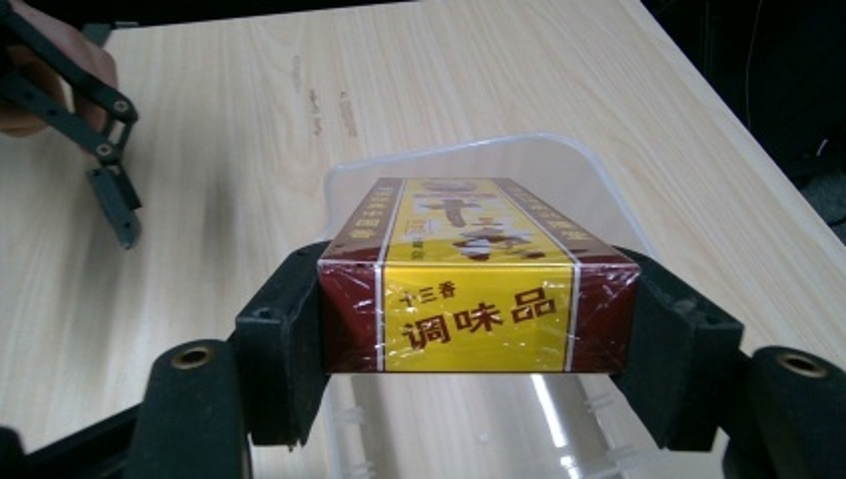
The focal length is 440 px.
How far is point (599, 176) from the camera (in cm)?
19.6
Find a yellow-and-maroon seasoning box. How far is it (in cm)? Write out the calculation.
Position in the image: (473, 286)
Opposite edges: (320, 275), (637, 275)
Apparent size = 637 - 320 = 317 px
Physical size: about 5.6 cm
Distance from the camera = focal length * physical size / apparent size = 440 * 5.6 / 317 = 7.8 cm
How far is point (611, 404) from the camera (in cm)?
22.1
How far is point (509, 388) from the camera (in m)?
0.238
